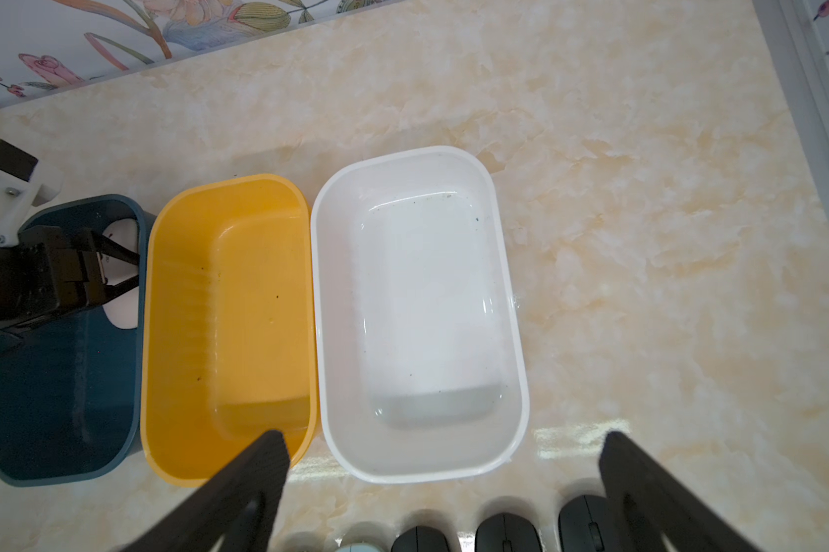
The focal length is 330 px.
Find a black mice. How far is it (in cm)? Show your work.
Pixel: (509, 551)
Edge pixels: (474, 543), (539, 543)
Size in the image = 539 - 474 = 65 px
Real size ~ 5.2 cm
Depth = focal length * real size / size in the image = 330 * 5.2 / 65 = 26.4 cm
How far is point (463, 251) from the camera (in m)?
0.332
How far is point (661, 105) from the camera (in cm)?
33.0
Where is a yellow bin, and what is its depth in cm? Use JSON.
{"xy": [231, 383], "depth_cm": 34.4}
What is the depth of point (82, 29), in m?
0.411
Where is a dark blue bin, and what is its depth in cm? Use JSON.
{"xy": [66, 387], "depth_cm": 35.9}
